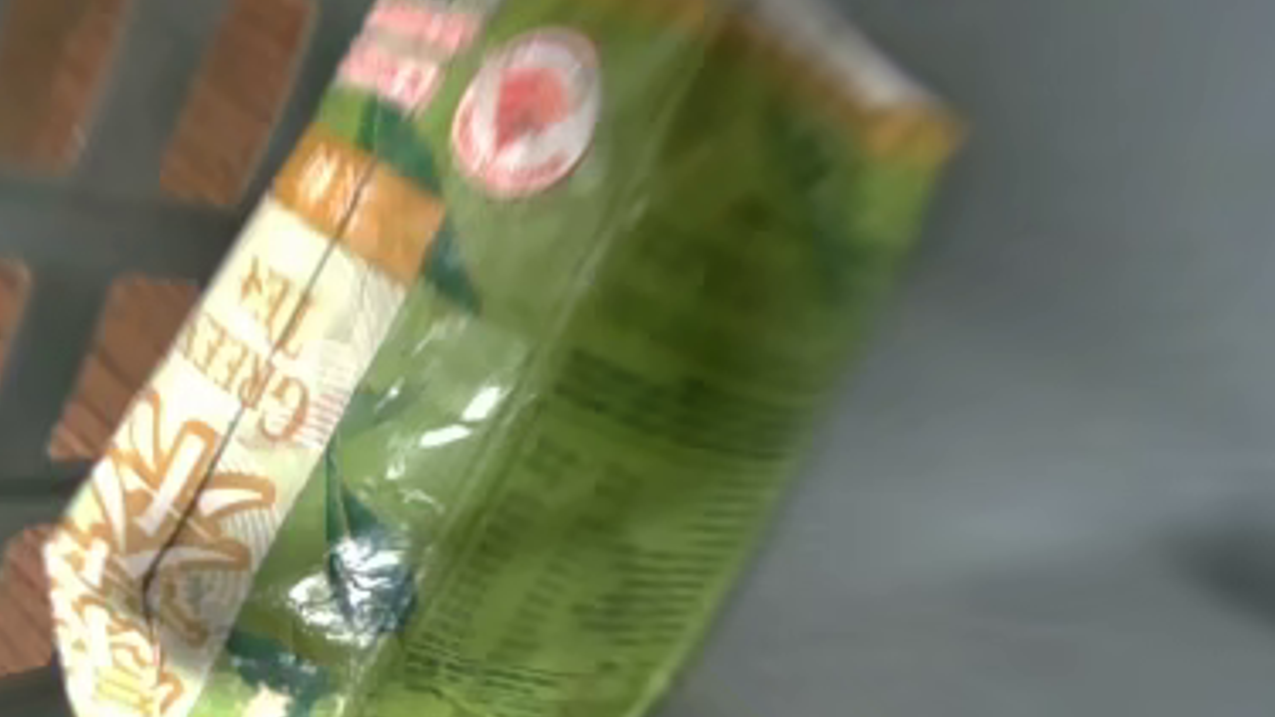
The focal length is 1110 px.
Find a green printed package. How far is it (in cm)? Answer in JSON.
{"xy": [423, 511], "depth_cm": 10.4}
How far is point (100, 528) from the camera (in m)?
0.12
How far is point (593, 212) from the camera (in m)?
0.10
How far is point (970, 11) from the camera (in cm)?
13.0
